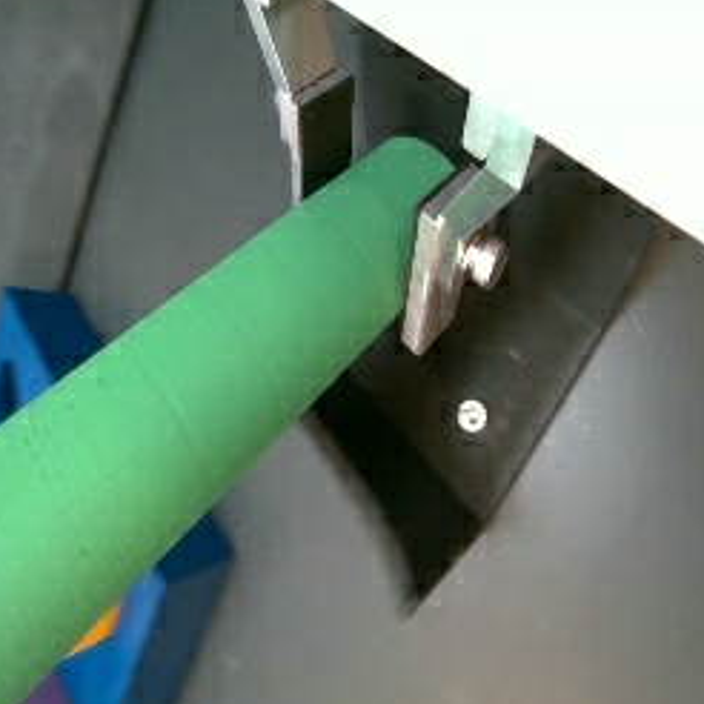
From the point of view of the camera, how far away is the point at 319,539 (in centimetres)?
22.9

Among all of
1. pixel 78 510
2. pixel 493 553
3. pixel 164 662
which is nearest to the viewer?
pixel 78 510

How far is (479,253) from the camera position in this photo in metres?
0.115

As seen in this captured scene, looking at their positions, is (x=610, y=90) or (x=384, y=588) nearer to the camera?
(x=610, y=90)

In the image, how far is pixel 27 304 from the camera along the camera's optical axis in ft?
1.043

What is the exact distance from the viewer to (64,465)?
0.090m

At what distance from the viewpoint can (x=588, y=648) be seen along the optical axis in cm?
16.5

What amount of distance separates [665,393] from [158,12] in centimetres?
34.1

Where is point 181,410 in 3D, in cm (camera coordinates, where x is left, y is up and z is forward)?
(3.9, -1.0, 10.1)

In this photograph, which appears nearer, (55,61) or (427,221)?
(427,221)

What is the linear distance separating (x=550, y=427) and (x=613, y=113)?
0.126 m

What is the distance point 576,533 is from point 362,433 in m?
0.085

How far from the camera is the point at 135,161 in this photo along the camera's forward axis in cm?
31.7

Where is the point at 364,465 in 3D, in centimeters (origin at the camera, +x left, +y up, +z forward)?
(-0.4, -3.0, 15.7)

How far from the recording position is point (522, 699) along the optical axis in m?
0.176

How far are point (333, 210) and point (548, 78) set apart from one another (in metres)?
0.075

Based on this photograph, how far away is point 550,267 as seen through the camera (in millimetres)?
163

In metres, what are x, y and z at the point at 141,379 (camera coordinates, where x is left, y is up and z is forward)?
(0.048, -0.005, 0.101)

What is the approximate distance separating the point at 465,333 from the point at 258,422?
10.2 cm

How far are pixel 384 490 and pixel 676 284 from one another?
0.112 metres

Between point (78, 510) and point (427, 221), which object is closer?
point (78, 510)

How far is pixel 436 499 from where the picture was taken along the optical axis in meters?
0.170

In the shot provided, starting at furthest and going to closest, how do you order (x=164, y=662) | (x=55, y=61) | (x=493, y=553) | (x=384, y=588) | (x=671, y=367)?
(x=55, y=61)
(x=164, y=662)
(x=384, y=588)
(x=493, y=553)
(x=671, y=367)
